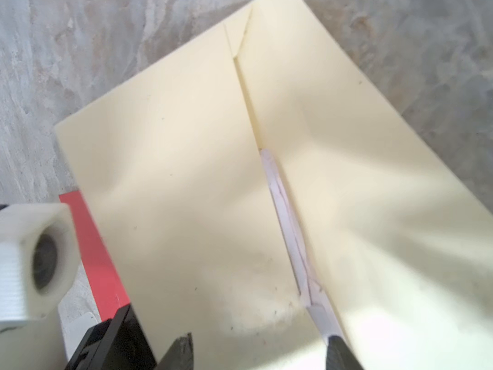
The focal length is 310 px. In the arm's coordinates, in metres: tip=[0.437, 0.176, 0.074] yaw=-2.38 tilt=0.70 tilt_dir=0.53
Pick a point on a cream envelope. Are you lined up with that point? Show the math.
Cream envelope: pixel (448, 305)
Where the gripper would land if lowered vertically: (318, 278)
Offset right in the picture ≈ 0.046 m
Offset up in the picture ≈ 0.006 m, ignoring height (the point only appears below the landing spot because of the viewpoint)
Picture right, in the arm's axes = (cos(yaw), sin(yaw)) = (cos(-2.38), sin(-2.38)) = (-0.724, -0.690)
Picture up, in the arm's axes = (-sin(yaw), cos(yaw)) = (0.690, -0.724)
Move = offset right × picture right + offset up × picture up = 0.046 × (-0.724, -0.690) + 0.006 × (0.690, -0.724) = (-0.029, -0.036) m
Goal = tip + move = (0.437, 0.176) + (-0.029, -0.036) = (0.408, 0.140) m
Distance to move = √((-0.029)² + (-0.036)²) = 0.046 m
Lined up (within 0.02 m)? 0.046 ≥ 0.02, so no
